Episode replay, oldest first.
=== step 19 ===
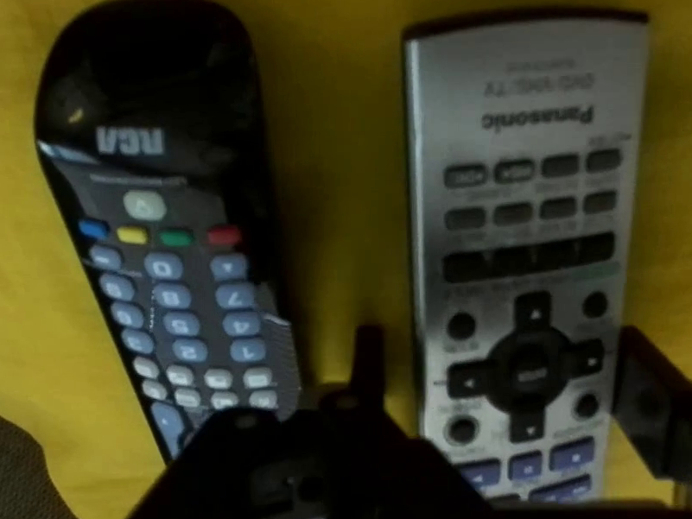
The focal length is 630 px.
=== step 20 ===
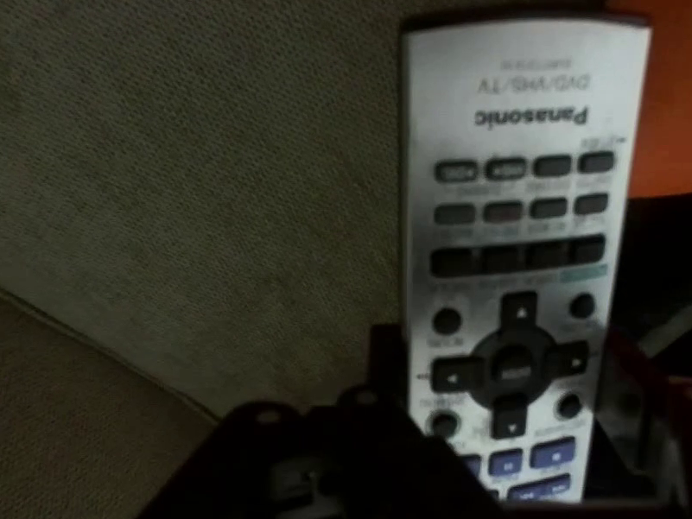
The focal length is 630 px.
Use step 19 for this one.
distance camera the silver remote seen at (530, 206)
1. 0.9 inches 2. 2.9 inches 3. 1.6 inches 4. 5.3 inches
4
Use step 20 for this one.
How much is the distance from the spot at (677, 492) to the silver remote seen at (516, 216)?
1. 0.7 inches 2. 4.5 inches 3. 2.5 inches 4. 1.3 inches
3
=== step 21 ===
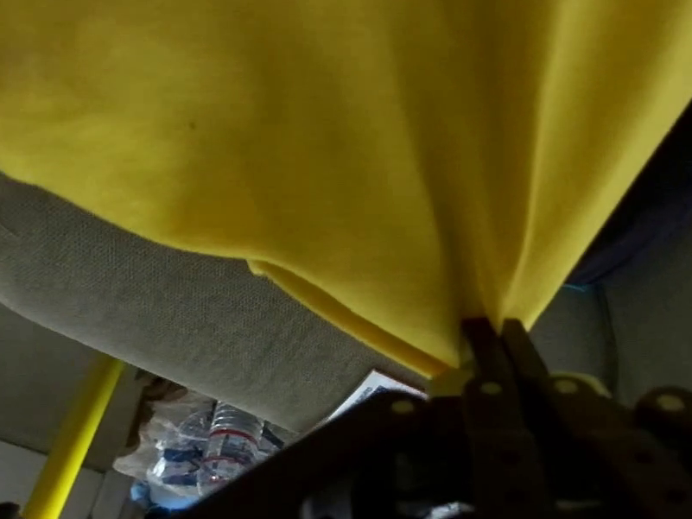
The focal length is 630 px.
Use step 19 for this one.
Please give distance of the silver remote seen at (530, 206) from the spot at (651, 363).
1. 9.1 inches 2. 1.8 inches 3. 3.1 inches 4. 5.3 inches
2
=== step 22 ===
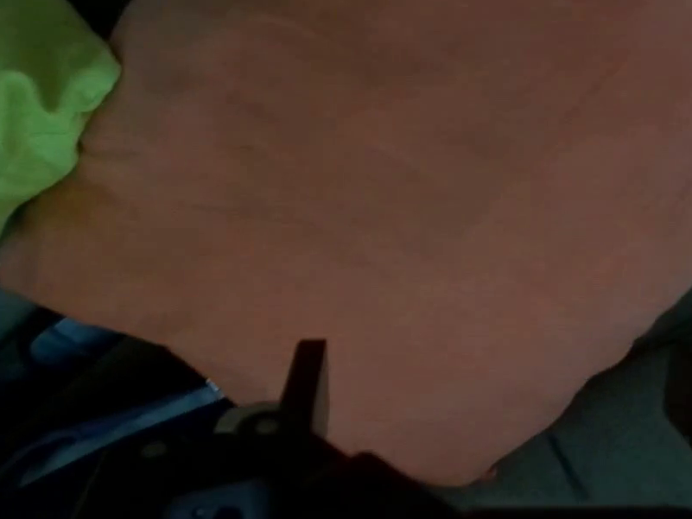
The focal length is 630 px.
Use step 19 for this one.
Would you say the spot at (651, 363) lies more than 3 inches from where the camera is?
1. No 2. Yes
2
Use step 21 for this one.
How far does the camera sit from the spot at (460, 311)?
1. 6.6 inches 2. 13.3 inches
1
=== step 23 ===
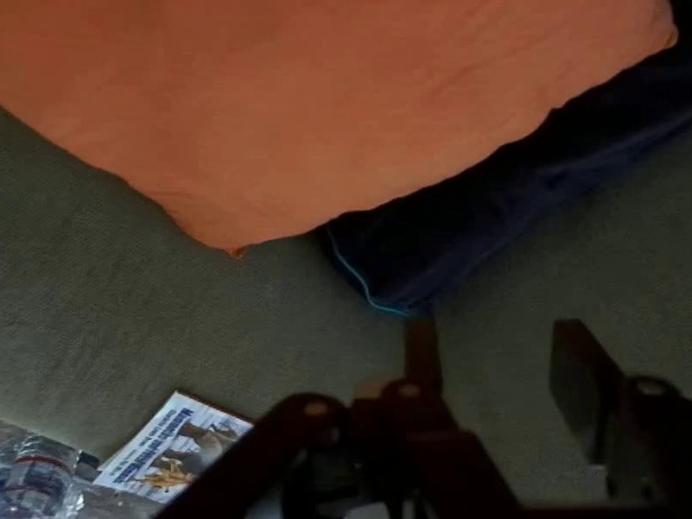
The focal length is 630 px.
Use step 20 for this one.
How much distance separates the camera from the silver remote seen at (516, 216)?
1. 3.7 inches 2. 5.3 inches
2
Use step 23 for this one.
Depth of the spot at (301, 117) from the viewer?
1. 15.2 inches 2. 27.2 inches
1
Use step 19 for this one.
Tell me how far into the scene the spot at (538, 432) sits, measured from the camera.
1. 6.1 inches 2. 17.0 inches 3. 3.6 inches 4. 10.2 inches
1
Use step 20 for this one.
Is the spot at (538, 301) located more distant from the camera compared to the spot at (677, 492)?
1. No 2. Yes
2
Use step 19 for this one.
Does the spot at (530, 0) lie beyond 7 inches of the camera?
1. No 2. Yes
1
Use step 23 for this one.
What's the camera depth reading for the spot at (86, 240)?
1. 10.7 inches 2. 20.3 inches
2
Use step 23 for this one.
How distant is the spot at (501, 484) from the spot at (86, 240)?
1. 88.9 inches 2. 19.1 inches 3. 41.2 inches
2
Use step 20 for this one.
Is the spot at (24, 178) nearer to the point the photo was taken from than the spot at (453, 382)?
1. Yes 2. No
2
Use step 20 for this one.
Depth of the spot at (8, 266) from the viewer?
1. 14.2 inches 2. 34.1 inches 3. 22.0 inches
1
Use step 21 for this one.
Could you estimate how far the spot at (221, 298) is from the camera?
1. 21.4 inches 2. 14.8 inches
1
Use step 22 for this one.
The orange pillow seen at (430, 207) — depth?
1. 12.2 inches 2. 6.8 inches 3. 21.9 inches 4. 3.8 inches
1
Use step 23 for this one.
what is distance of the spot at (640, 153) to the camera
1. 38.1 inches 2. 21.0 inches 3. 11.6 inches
2
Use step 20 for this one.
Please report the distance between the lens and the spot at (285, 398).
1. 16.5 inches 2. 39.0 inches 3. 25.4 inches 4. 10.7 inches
1
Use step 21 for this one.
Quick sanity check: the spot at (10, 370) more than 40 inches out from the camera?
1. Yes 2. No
1
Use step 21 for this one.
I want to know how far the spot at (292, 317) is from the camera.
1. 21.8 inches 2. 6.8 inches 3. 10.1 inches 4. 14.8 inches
1
